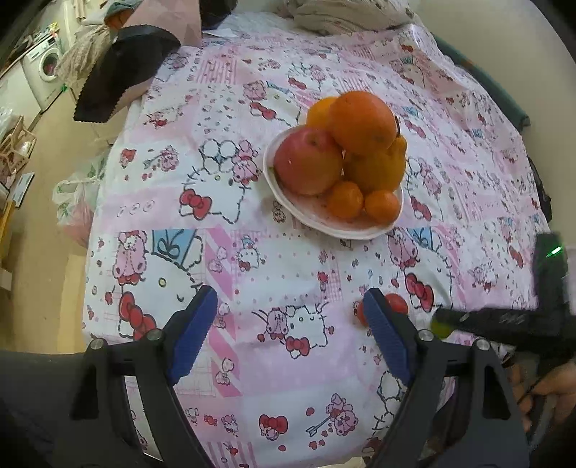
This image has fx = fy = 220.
Of the point at [316, 182] and the point at [279, 358], which has the smaller depth?
the point at [279, 358]
what is distance of the point at [154, 134] to the camera
I need it in mm.
about 272 mm
Say the depth of the point at [317, 225]. I need it in mm.
about 233 mm
Depth to the point at [215, 148], please. I need it in mm.
about 279 mm
Order the point at [197, 255] and the point at [322, 94] by distance to the camera: which is closest?
the point at [197, 255]
Distance, the point at [279, 358] to the point at [322, 94] (mm)?
about 465 mm
